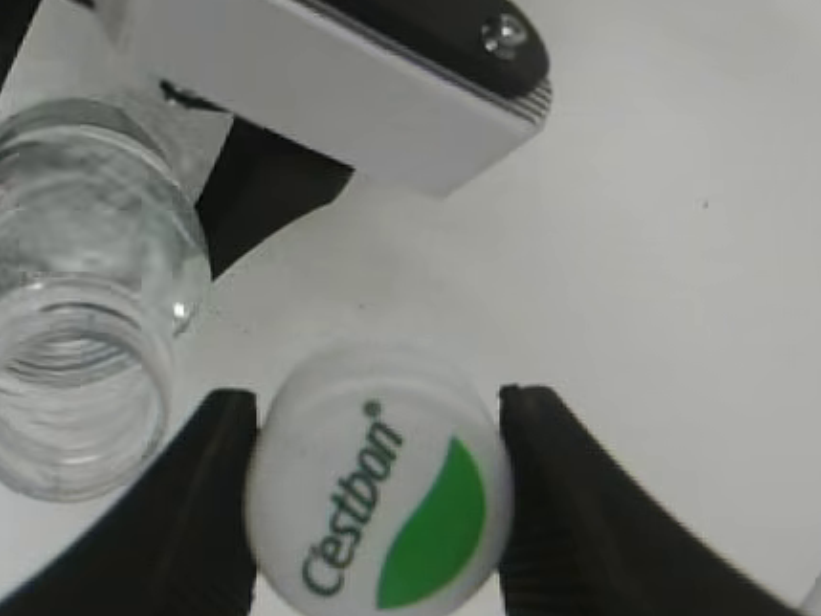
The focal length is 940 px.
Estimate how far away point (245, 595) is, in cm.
11.1
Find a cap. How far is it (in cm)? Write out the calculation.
Location: (381, 504)
Edges: (256, 453), (507, 532)
Span in pixels = √((507 − 256)² + (532 − 453)²) = 263 px
True span ≈ 2.8 cm
Distance from the camera = focal length × true span ÷ span in pixels = 940 × 2.8 ÷ 263 = 10.0 cm
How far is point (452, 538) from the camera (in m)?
0.099
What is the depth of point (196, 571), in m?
0.087
